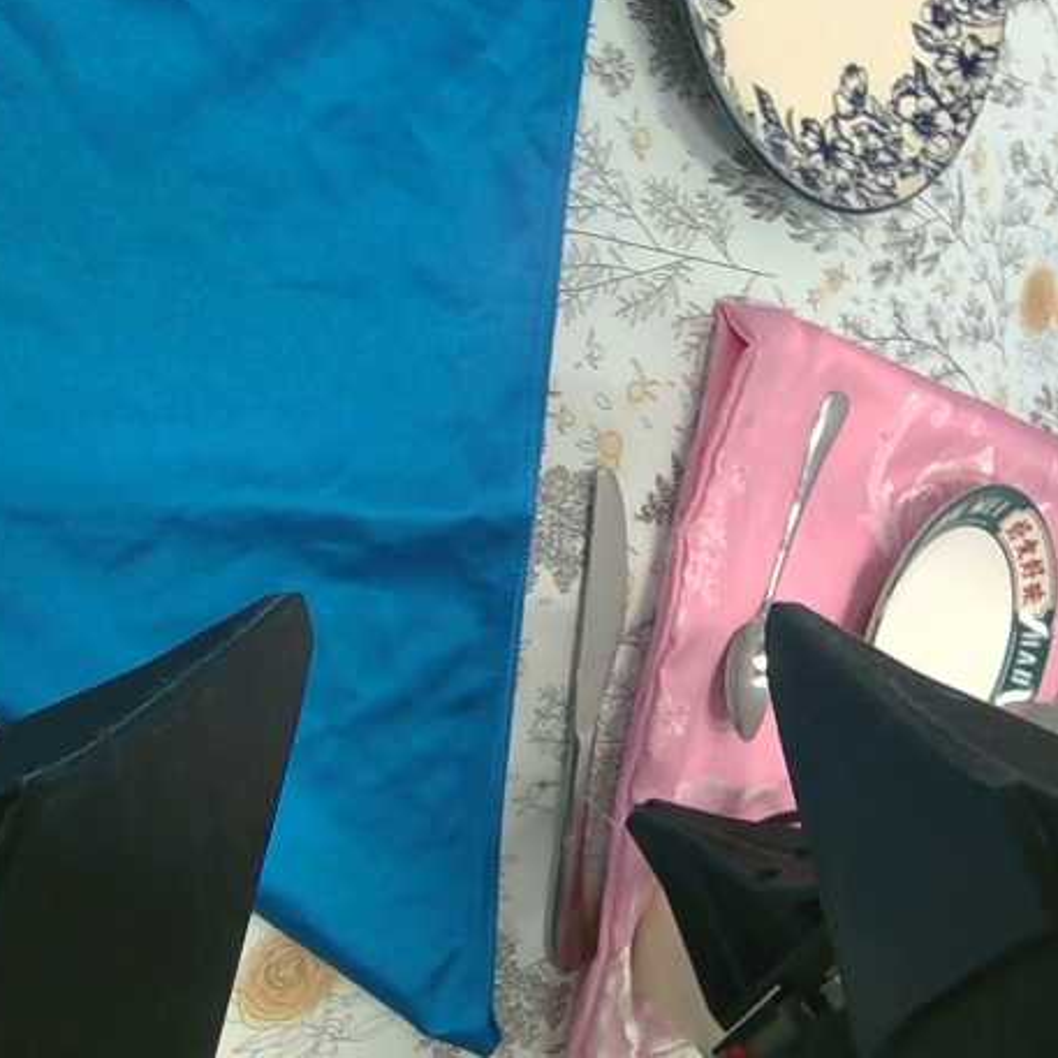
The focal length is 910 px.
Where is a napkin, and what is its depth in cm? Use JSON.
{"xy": [917, 443], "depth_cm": 47.3}
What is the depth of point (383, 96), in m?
0.283
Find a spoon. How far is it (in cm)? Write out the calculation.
Location: (748, 688)
Opposite edges: (734, 727), (822, 401)
Span in pixels = √((822 − 734)² + (727 − 401)²) = 338 px
Real span ≈ 15.8 cm
Distance from the camera = focal length × real span ÷ span in pixels = 910 × 15.8 ÷ 338 = 42.5 cm
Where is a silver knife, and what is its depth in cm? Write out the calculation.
Location: (603, 582)
Opposite edges: (567, 971), (612, 473)
Span in pixels = √((612 − 567)² + (971 − 473)²) = 500 px
Real span ≈ 22.4 cm
Distance from the camera = focal length × real span ÷ span in pixels = 910 × 22.4 ÷ 500 = 40.8 cm
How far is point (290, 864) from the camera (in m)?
0.312
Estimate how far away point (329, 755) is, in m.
0.315
